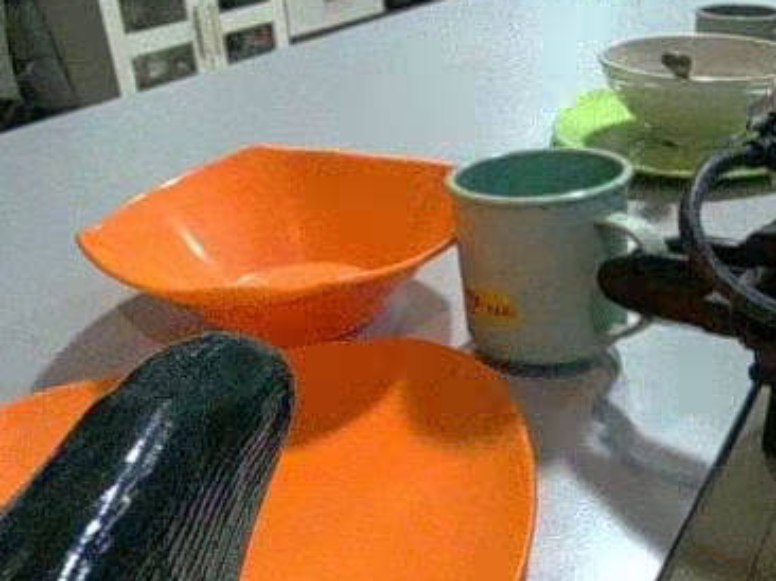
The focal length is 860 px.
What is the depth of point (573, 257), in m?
0.36
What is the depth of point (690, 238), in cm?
24.3
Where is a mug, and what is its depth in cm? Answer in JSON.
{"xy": [543, 215], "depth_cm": 34.7}
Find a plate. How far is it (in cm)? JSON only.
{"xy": [393, 535], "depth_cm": 29.4}
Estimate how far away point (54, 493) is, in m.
0.07
